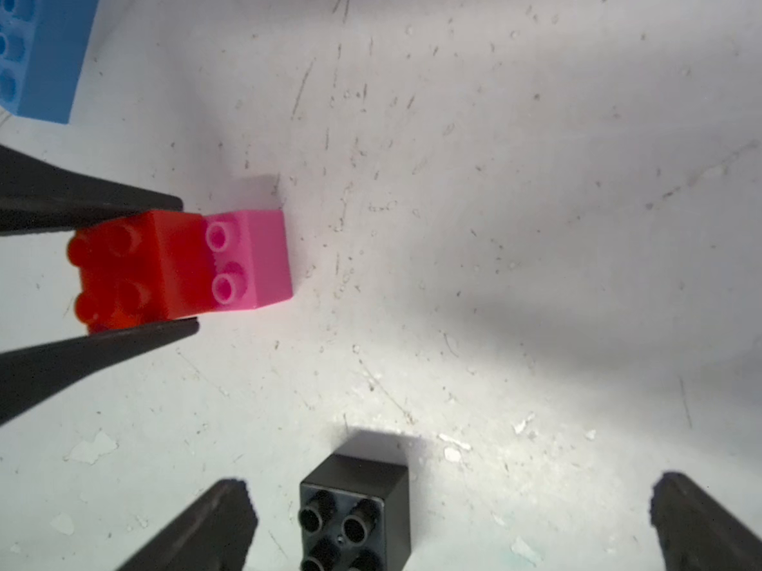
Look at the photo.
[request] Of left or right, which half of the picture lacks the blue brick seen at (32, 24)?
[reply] right
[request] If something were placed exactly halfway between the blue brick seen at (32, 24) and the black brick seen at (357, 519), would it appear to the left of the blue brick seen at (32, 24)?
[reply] no
